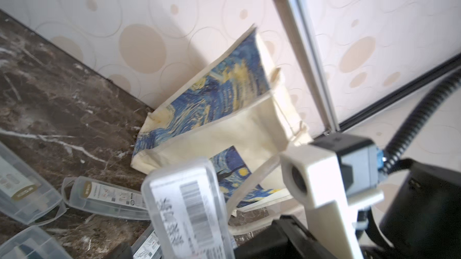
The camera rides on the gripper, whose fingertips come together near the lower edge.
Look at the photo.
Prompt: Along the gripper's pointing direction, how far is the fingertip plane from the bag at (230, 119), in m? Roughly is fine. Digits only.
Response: 0.17

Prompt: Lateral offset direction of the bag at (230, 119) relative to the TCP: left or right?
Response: right

